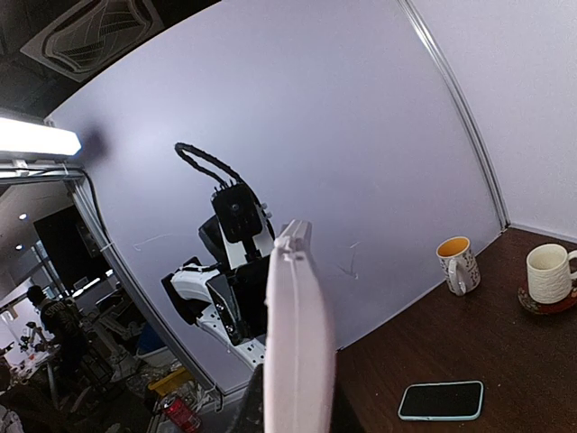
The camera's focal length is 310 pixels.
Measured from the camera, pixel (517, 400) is 33.8 centimetres away.
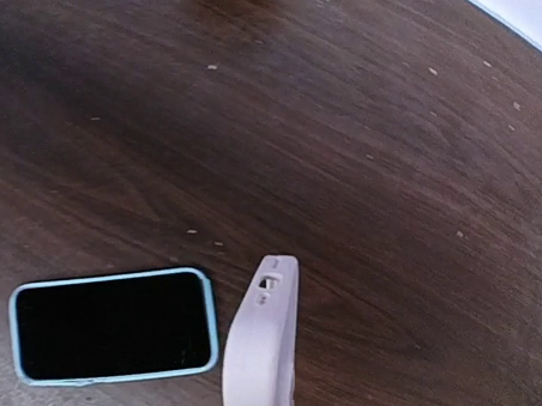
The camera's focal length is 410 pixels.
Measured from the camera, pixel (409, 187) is 34.2 centimetres away.
